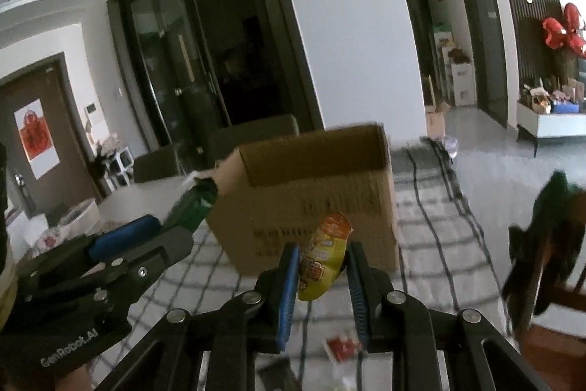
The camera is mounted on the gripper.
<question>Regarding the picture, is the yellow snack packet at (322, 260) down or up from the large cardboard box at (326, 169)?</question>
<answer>Down.</answer>
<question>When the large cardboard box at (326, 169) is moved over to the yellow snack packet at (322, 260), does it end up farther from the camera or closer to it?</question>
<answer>Closer.</answer>
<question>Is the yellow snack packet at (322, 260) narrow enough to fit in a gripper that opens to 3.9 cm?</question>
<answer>Yes.</answer>
